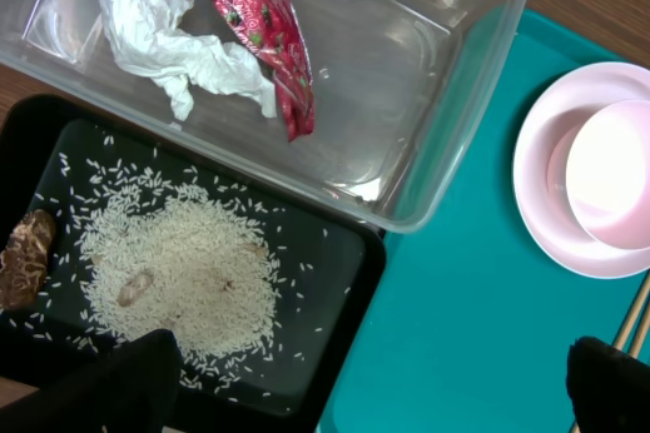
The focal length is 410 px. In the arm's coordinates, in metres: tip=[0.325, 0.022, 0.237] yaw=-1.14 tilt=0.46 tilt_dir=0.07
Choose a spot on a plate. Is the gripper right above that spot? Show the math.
Plate: at (606, 83)
Going straight down, the gripper lands at: (323, 240)
Offset right in the picture ≈ 0.242 m
Offset up in the picture ≈ 0.138 m
Picture right, in the arm's axes = (cos(yaw), sin(yaw)) = (cos(-1.14), sin(-1.14)) = (0.418, -0.909)
Picture up, in the arm's axes = (-sin(yaw), cos(yaw)) = (0.909, 0.418)
Move = offset right × picture right + offset up × picture up = 0.242 × (0.418, -0.909) + 0.138 × (0.909, 0.418) = (0.227, -0.162) m
New position = tip + move = (0.325, 0.022) + (0.227, -0.162) = (0.552, -0.140) m
Distance to move = √(0.227² + (-0.162)²) = 0.279 m
Lined up (within 0.02 m)? 0.279 ≥ 0.02, so no
